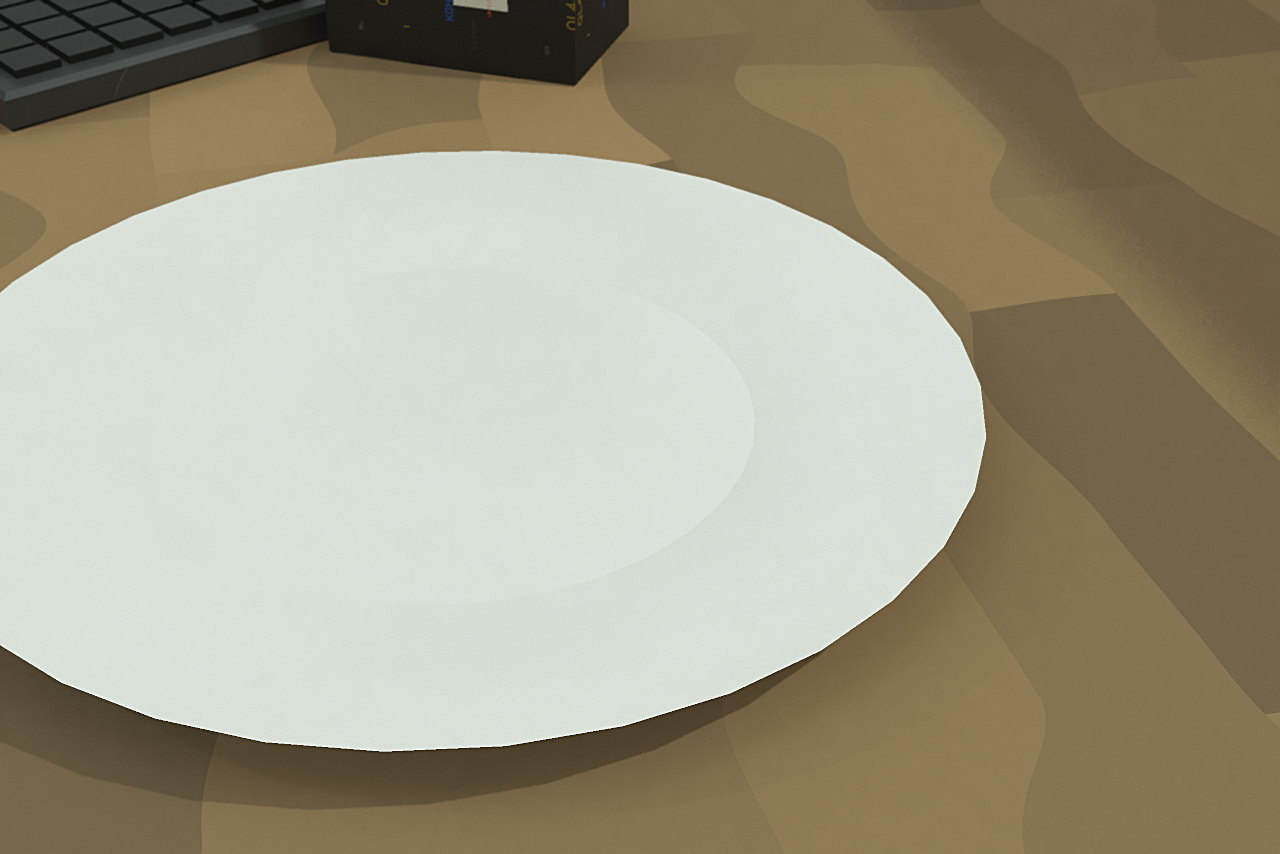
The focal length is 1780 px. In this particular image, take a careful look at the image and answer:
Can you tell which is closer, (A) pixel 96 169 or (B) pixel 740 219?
(B) pixel 740 219

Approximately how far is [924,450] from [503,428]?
102 mm

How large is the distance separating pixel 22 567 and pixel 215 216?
160 millimetres

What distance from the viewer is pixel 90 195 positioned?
0.55 m

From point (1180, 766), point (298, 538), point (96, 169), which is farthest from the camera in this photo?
point (96, 169)

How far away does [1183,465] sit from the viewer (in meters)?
0.43

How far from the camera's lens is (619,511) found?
40.7 centimetres

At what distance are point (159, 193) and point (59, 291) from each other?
8.5 cm

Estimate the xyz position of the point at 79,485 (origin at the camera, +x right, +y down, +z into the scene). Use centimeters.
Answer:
(-12.7, 1.3, 40.5)

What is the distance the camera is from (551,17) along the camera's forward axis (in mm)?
606

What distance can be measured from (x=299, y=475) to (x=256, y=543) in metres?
0.03

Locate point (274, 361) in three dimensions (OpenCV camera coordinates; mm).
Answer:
(-94, -17, 460)

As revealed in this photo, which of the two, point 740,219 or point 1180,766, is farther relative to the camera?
point 740,219

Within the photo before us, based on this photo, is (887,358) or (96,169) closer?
(887,358)

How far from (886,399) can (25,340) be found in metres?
0.22

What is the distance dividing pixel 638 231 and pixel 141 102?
0.20 m

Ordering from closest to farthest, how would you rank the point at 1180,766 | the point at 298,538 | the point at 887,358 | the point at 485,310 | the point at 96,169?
the point at 1180,766, the point at 298,538, the point at 887,358, the point at 485,310, the point at 96,169

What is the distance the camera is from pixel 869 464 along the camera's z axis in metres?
0.41

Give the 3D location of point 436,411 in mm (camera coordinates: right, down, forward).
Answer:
(-50, -4, 441)

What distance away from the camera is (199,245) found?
19.50 inches

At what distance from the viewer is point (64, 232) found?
1.724 feet

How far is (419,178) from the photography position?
1.735 ft

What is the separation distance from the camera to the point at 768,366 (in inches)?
17.95
